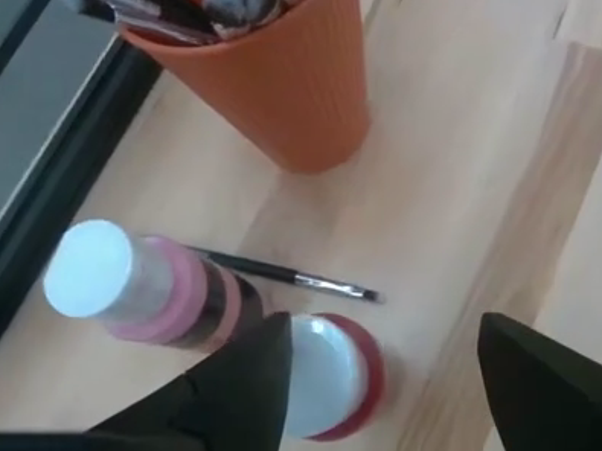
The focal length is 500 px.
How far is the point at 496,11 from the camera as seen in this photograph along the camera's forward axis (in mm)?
238

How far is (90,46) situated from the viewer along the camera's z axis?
5.210 ft

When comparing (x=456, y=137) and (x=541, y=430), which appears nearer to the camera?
(x=541, y=430)

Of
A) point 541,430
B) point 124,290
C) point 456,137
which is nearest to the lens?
point 541,430

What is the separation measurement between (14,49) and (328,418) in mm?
1912

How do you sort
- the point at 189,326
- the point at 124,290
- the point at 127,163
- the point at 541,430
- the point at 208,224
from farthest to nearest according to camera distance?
the point at 127,163 > the point at 208,224 > the point at 189,326 > the point at 124,290 > the point at 541,430

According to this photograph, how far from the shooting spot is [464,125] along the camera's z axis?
0.22 meters

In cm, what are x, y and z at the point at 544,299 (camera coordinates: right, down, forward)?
(9.9, 3.0, 18.9)

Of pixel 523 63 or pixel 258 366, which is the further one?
pixel 523 63

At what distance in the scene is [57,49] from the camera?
1.63 m

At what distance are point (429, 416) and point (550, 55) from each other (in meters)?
0.17

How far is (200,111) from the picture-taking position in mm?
269

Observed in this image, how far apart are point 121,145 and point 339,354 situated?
20.7 centimetres

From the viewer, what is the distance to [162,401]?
0.217 ft

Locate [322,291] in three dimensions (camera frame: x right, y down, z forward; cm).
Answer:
(1.0, 2.9, 21.7)

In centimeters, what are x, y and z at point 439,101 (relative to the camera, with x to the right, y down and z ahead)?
(6.6, -5.9, 23.1)

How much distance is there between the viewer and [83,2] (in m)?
0.14

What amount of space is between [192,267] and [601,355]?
0.15 meters

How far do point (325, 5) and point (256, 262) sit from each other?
12.2 cm

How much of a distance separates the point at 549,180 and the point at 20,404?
26.5 centimetres

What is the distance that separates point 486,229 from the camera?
0.20m

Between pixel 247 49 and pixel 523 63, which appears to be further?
pixel 523 63

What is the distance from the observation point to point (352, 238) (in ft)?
0.73
